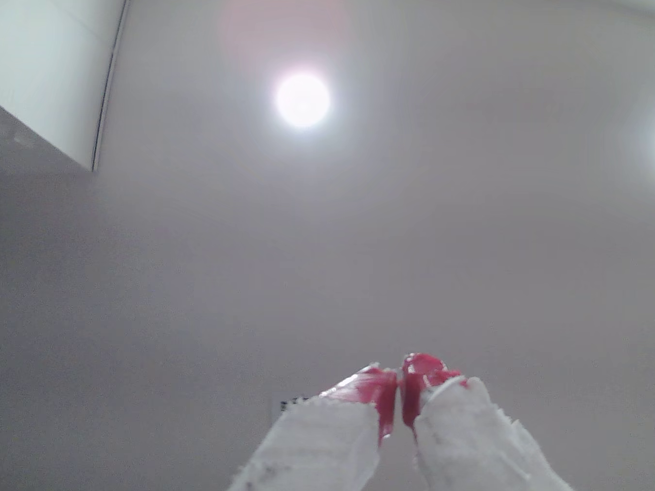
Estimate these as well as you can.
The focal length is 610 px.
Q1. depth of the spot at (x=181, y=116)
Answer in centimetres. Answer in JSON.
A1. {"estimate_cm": 105.1}

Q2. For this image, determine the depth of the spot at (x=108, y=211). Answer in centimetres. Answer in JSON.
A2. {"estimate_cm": 103.2}

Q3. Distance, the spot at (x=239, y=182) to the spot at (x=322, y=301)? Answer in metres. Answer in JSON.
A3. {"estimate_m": 0.251}

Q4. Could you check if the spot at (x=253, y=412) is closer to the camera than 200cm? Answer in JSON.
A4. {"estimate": true}

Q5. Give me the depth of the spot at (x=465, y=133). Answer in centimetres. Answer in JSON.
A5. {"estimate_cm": 104.5}

